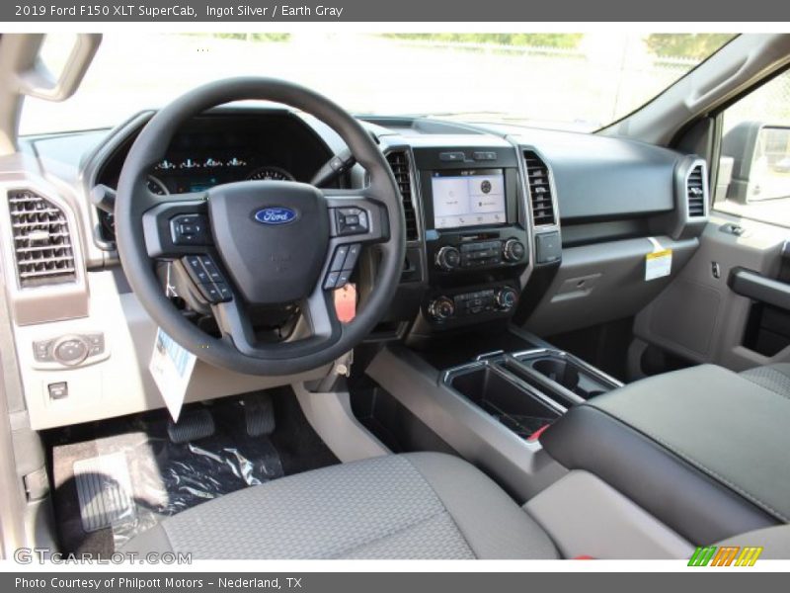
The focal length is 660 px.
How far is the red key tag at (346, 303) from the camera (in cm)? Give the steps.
Endpoints: (346, 283), (349, 322)
True size ≈ 9.5 cm
Size in the image = √((349 − 346)² + (322 − 283)²) = 39 px
Depth = focal length × true size / size in the image = 660 × 9.5 / 39 = 160.8 cm
